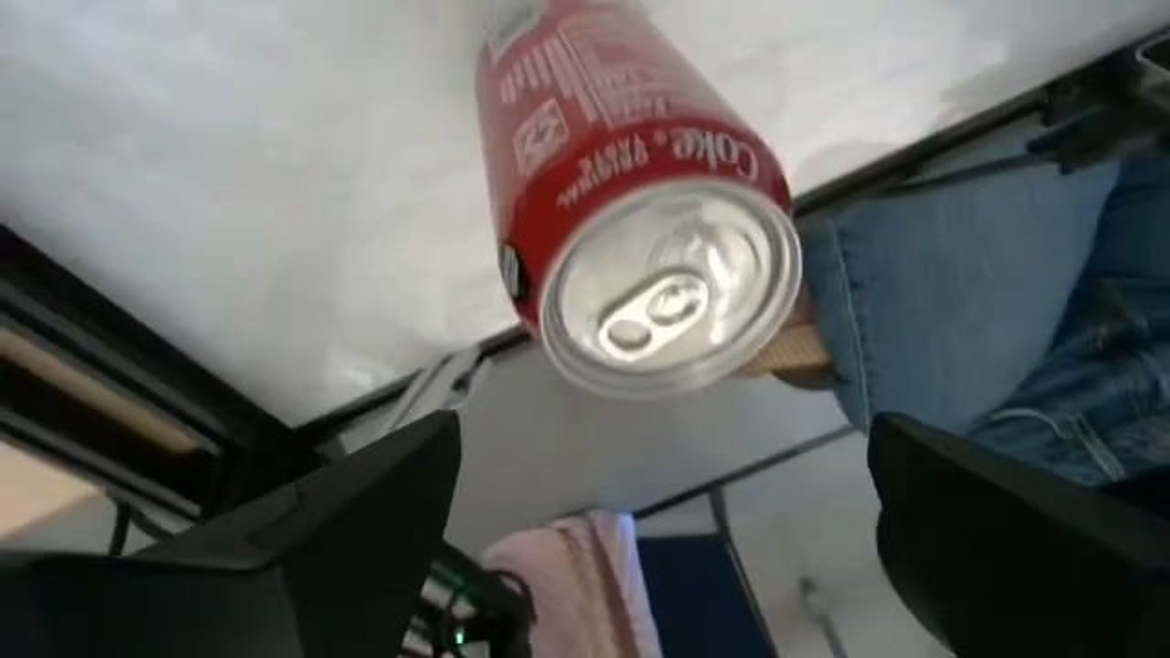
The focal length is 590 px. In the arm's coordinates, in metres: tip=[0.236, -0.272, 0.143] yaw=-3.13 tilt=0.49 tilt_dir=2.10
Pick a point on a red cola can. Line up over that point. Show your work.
Red cola can: pixel (642, 238)
Going straight down, the gripper lands at: (520, 124)
Offset right in the image: about 0.006 m
Offset up in the image: about 0.026 m (measured parallel to the ground, though from here the point appears below the landing spot)
Image right, in the arm's axes = (cos(yaw), sin(yaw)) = (cos(-3.13), sin(-3.13)) = (-1.000, -0.012)
Image up, in the arm's axes = (-sin(yaw), cos(yaw)) = (0.012, -1.000)
Move = offset right * image right + offset up * image up = 0.006 * (-1.000, -0.012) + 0.026 * (0.012, -1.000) = (-0.006, -0.026) m
Target = tip + move = (0.236, -0.272) + (-0.006, -0.026) = (0.230, -0.298) m
Length of the move = sqrt((-0.006)^2 + (-0.026)^2) = 0.027 m
Lined up before moving (within 0.02 m)? 0.027 >= 0.02, so no
